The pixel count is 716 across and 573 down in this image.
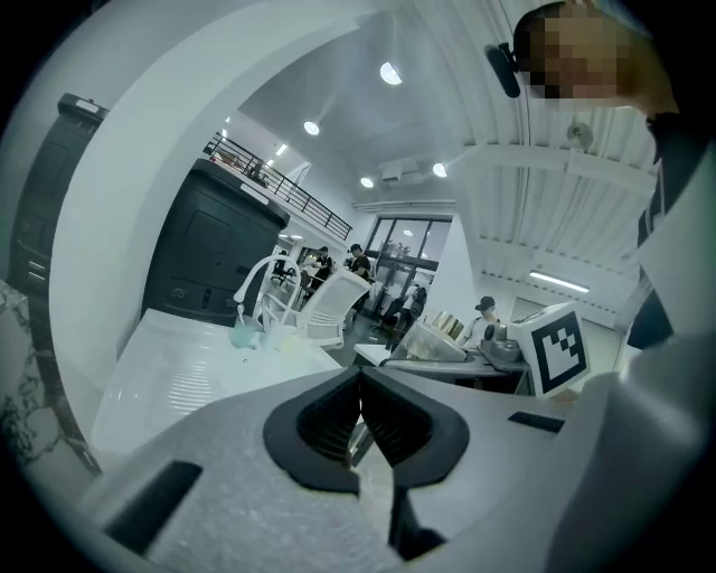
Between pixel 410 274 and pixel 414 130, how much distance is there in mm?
4102

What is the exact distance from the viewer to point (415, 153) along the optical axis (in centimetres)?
372.2

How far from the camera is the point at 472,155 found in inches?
50.54

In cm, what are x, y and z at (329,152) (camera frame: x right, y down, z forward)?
(-94.4, -432.3, 469.6)

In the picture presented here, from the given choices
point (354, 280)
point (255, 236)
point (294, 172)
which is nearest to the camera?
point (255, 236)

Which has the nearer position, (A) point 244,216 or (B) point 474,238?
(A) point 244,216

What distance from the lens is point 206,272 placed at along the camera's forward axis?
0.520 metres

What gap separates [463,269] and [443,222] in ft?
6.464

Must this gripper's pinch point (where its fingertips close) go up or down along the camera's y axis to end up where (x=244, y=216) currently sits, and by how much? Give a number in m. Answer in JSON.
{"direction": "up", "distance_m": 0.330}

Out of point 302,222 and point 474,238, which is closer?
point 474,238

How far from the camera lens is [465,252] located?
4.301m

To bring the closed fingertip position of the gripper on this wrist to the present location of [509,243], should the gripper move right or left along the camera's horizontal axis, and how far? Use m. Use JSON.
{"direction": "right", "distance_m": 2.637}

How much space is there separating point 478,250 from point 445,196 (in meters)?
2.809

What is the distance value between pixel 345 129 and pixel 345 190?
2887 mm

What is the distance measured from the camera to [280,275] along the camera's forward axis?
524.2 cm

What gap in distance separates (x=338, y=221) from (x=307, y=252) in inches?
71.25

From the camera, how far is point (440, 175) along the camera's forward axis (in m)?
4.021

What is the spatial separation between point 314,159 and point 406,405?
6981 millimetres

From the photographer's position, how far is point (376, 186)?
5.694 meters

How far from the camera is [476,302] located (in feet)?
12.629

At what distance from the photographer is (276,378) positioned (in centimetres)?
52.1

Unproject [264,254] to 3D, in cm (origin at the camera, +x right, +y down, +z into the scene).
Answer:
(-44.2, -14.0, 73.4)

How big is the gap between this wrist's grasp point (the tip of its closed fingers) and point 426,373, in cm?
4.9

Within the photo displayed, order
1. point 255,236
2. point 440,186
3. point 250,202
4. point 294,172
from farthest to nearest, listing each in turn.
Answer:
1. point 294,172
2. point 440,186
3. point 255,236
4. point 250,202

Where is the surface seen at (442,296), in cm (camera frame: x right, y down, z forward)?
(232.3, 32.6, 438.2)

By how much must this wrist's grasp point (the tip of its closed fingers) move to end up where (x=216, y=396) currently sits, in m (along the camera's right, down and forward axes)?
(-0.368, 0.233, 0.196)

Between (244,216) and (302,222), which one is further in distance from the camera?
(302,222)
